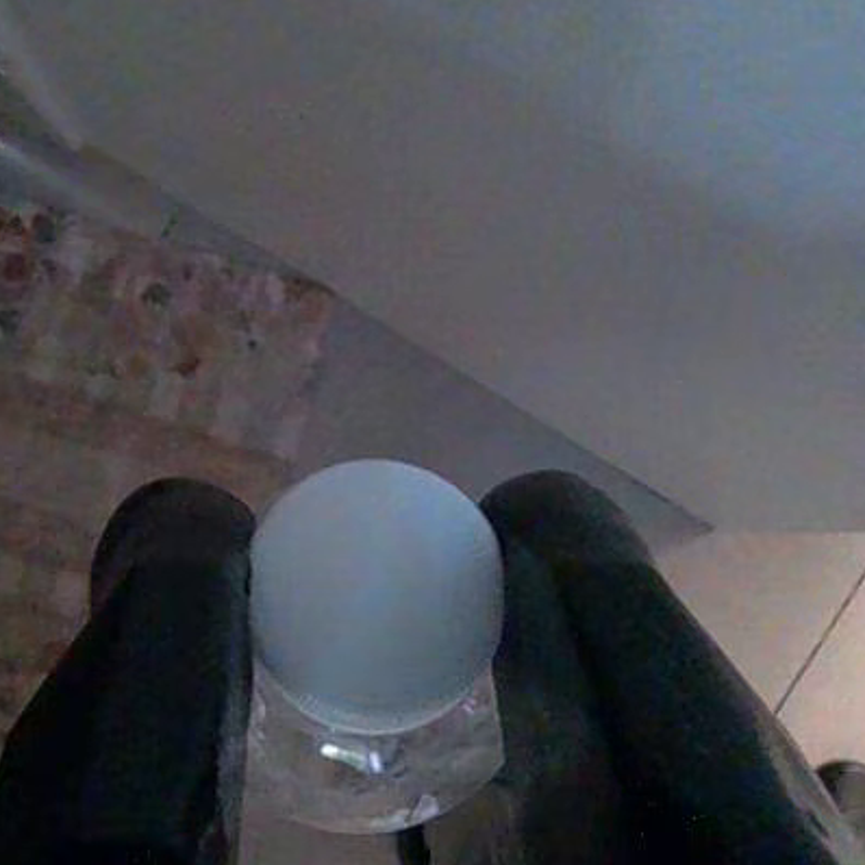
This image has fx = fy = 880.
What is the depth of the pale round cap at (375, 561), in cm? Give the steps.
True size ≈ 2.8 cm
Edges: (375, 461), (375, 731)
Size in pixels = 731 − 461 = 270 px
Distance from the camera = focal length × true size ÷ size in pixels = 880 × 2.8 ÷ 270 = 9.1 cm
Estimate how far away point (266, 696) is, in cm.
9.2
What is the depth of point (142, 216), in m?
0.684
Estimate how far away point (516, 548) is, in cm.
8.8
